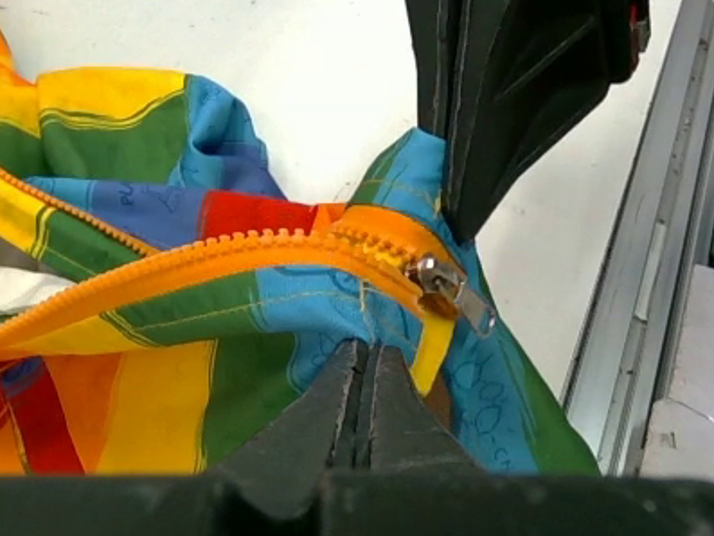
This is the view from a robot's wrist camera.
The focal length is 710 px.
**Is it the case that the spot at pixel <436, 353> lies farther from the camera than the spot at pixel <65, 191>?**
Nope.

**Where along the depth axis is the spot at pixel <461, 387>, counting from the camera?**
Depth: 8 inches.

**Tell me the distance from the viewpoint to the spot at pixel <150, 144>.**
It's roughly 15 inches from the lens.

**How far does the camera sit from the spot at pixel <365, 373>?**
5 inches, roughly.

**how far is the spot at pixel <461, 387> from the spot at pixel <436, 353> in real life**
Straight line: 1 inch.

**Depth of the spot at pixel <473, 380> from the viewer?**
8 inches, roughly.

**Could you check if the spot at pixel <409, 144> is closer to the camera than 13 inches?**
Yep.

